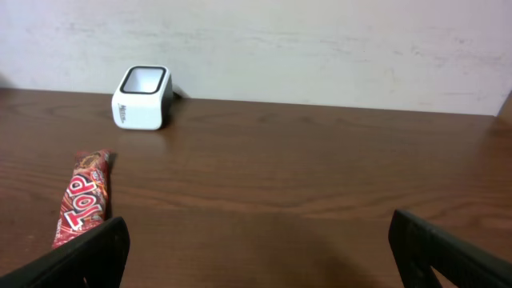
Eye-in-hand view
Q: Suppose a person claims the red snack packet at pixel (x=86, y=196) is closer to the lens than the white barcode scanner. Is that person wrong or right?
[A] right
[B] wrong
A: [A]
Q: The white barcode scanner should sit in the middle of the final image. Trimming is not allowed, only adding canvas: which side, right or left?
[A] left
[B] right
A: [A]
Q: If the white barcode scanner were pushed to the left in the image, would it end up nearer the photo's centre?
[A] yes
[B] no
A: [B]
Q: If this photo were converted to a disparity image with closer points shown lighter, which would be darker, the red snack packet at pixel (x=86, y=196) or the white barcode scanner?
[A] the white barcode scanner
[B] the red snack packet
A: [A]
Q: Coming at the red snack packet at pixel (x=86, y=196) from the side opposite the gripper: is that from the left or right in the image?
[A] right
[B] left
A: [B]
